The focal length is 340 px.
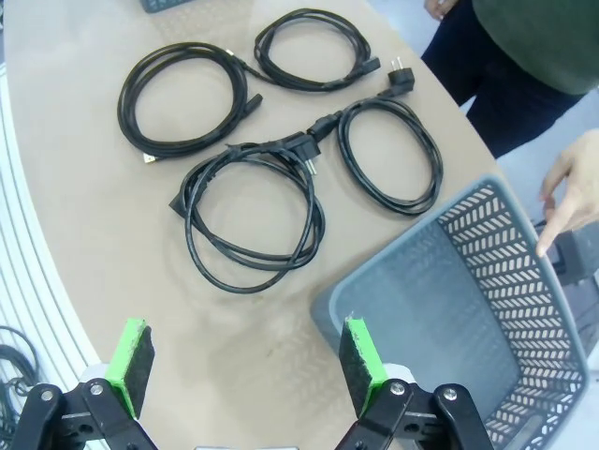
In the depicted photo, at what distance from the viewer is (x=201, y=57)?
1.341 feet

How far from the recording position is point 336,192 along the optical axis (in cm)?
40.2

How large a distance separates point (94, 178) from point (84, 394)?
0.351 m

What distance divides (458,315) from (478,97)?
0.568 m

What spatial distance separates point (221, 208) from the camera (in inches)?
14.66

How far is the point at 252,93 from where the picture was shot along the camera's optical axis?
41.2 centimetres

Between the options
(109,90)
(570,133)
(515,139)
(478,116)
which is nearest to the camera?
(109,90)

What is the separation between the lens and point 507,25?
1.462ft

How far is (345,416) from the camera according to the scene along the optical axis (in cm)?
34.6

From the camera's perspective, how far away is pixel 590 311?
146.6cm

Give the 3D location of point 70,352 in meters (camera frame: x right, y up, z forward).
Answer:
(-0.255, -0.132, 0.303)

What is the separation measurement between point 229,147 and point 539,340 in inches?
17.32

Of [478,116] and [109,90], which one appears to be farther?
[478,116]

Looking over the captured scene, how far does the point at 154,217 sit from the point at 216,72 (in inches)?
8.25

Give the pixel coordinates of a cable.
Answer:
(249, 215)

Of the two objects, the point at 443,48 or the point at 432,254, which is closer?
the point at 432,254

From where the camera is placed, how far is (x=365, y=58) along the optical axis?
1.459 ft

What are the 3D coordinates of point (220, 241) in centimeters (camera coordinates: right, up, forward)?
(-8.1, -0.8, 34.2)
